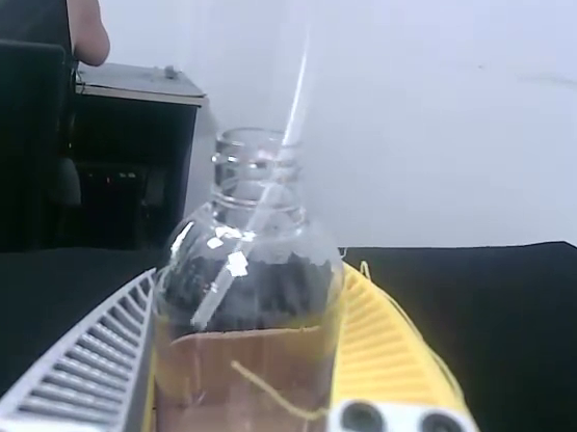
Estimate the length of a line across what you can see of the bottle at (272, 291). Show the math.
Physical span ≈ 4.1 cm
Opposite edges: (154, 291), (339, 291)
Span in the image = 339 - 154 = 185 px
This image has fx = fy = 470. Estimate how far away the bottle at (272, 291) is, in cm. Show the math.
Distance = focal length · physical span / span in the image = 470 · 4.1 / 185 = 10.4 cm
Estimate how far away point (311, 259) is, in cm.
10.2
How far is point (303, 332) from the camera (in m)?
0.097
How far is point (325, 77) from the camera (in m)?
1.359
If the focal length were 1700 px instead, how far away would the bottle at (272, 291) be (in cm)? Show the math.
Distance = focal length · physical span / span in the image = 1700 · 4.1 / 185 = 37.7 cm
